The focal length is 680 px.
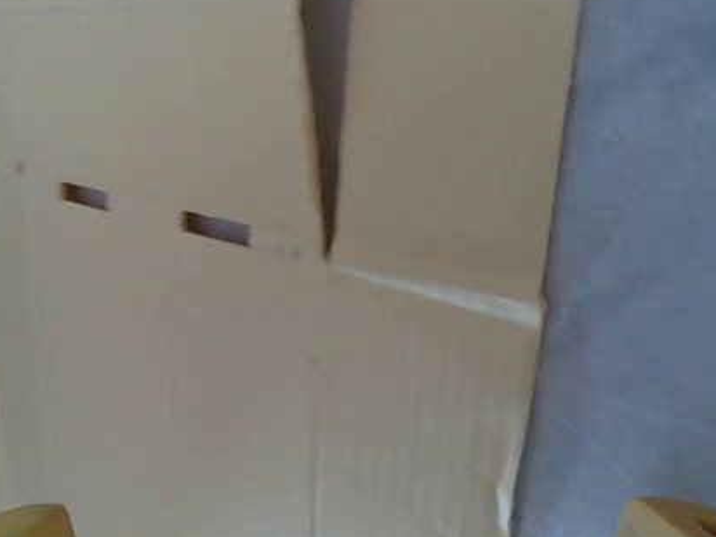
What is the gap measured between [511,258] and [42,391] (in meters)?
0.158

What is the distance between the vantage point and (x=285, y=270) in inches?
5.25

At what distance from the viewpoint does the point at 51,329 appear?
7.54 inches

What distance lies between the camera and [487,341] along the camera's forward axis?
0.362 feet

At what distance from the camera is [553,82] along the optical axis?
0.316 feet

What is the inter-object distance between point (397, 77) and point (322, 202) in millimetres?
27

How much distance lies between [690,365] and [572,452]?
0.076ft

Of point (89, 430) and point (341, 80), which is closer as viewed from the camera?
point (341, 80)

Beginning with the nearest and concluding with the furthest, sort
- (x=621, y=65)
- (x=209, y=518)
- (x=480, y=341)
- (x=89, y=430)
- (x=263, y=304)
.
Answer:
(x=621, y=65), (x=480, y=341), (x=263, y=304), (x=209, y=518), (x=89, y=430)

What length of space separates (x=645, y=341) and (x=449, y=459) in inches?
1.61

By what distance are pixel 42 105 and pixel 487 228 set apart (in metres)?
0.126

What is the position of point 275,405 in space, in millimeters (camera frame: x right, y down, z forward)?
(-17, 29, 143)

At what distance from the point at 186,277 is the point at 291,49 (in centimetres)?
5.7

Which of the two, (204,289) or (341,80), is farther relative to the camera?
(204,289)

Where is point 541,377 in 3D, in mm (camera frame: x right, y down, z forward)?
(28, 17, 106)

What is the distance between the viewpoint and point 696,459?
95mm

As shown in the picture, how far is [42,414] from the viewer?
204mm

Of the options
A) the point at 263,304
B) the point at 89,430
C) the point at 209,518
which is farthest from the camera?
the point at 89,430

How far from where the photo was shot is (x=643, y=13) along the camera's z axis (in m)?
0.088

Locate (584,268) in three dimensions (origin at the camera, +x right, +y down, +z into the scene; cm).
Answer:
(3.2, 0.0, 9.9)

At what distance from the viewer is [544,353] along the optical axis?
0.345 ft

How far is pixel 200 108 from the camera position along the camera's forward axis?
139mm
